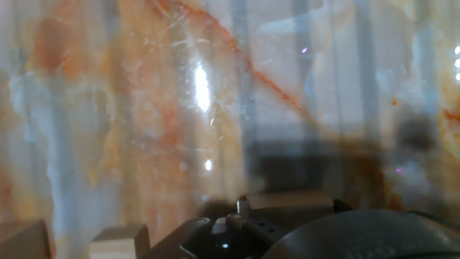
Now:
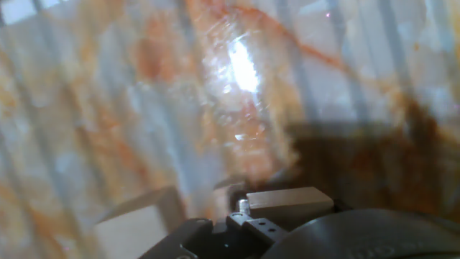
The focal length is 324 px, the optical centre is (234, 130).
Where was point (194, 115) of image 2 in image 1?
[96, 131]
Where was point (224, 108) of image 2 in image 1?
[138, 131]
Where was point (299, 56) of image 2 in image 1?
[249, 83]
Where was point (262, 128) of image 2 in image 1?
[185, 167]
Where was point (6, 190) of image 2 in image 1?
out of view
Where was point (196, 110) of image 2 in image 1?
[100, 126]
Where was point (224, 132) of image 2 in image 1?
[131, 163]
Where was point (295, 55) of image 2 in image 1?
[244, 81]
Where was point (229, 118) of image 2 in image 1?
[142, 145]
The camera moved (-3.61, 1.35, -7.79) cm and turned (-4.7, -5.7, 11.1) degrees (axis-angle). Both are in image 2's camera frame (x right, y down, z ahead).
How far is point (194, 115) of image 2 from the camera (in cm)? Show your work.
In image 1: (96, 131)
Lens distortion: small
With the camera's turn undone = (96, 131) rotated by (4.7, 5.7, -11.1) degrees = (133, 128)
Disparity in x = 133 - 194 = -61 px
Pixels from centre = 133 - 234 = -101 px
Depth = (focal length * move right - pixels from centre * move ahead) / disparity = (324 * (-3.61) - (-101) * (-7.79)) / (-61) = (-1169.64 - 786.79) / (-61) = -1956.43 / (-61) = 32.1 cm
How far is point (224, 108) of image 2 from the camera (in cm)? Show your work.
In image 1: (138, 131)
Lens distortion: small
With the camera's turn undone = (138, 131) rotated by (4.7, 5.7, -11.1) degrees = (171, 120)
Disparity in x = 171 - 224 = -53 px
Pixels from centre = 171 - 234 = -63 px
Depth = (focal length * move right - pixels from centre * move ahead) / disparity = (324 * (-3.61) - (-63) * (-7.79)) / (-53) = (-1169.64 - 490.77) / (-53) = -1660.41 / (-53) = 31.3 cm
